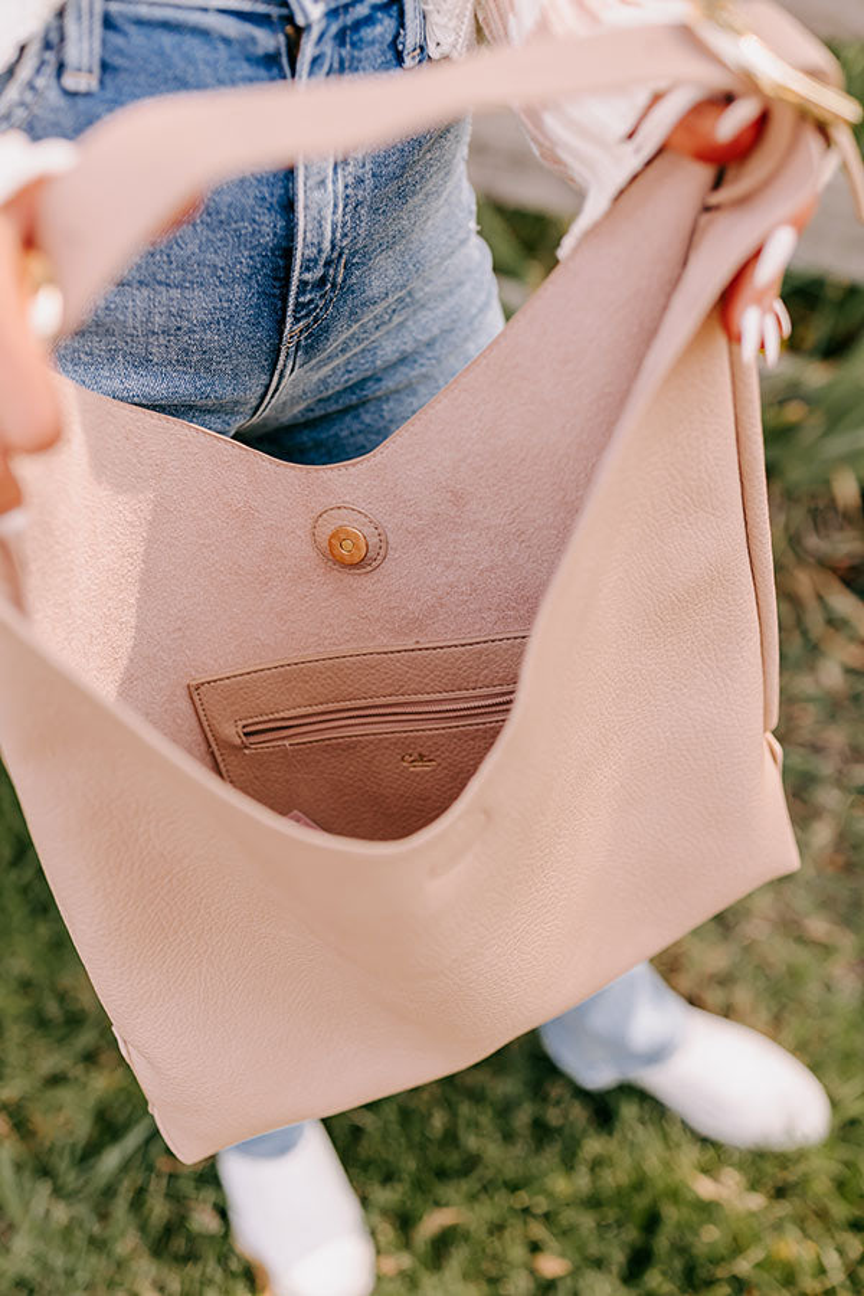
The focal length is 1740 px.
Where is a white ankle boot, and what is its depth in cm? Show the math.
Location: (739, 1087)
Edges: (666, 1059), (830, 1125)
Apparent span = sqrt((830 - 666)^2 + (1125 - 1059)^2) = 177 px
Physical span: about 12.7 cm
Distance = focal length * physical span / apparent span = 1740 * 12.7 / 177 = 124.8 cm
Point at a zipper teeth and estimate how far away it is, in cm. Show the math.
Location: (375, 719)
Edges: (242, 733), (510, 702)
Apparent span = sqrt((510 - 242)^2 + (733 - 702)^2) = 270 px
Physical span: about 14.3 cm
Distance = focal length * physical span / apparent span = 1740 * 14.3 / 270 = 92.2 cm
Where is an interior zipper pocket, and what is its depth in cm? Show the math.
Location: (362, 729)
Edges: (212, 752), (511, 709)
Apparent span = sqrt((511 - 212)^2 + (752 - 709)^2) = 302 px
Physical span: about 16.1 cm
Distance = focal length * physical span / apparent span = 1740 * 16.1 / 302 = 92.8 cm
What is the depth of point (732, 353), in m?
0.769
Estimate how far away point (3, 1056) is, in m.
1.334
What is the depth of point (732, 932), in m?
1.391
